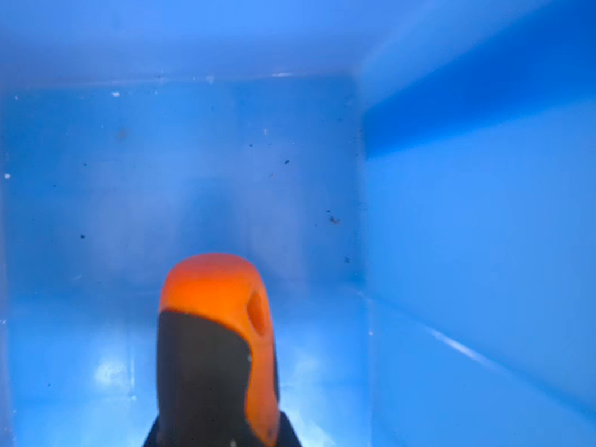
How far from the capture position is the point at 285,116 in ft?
0.428

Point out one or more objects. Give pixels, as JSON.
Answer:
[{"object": "screwdriver", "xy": [208, 382]}]

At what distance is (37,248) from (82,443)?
6.7 cm

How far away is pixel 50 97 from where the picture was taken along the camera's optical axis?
113 mm

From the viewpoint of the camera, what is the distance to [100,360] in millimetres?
124

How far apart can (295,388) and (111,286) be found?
73 mm

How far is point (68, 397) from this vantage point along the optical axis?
0.403 feet

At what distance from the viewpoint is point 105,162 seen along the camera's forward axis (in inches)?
4.67

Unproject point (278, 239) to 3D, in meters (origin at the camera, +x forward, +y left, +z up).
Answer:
(0.133, 0.008, -0.005)

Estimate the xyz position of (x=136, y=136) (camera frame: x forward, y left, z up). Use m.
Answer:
(0.120, 0.055, 0.027)

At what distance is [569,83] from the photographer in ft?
0.207

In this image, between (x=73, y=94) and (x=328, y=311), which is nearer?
(x=73, y=94)

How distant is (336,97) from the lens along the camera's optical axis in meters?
0.133

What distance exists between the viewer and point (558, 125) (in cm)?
6.5

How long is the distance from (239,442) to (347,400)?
8.1 centimetres

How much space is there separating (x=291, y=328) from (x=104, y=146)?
87 mm
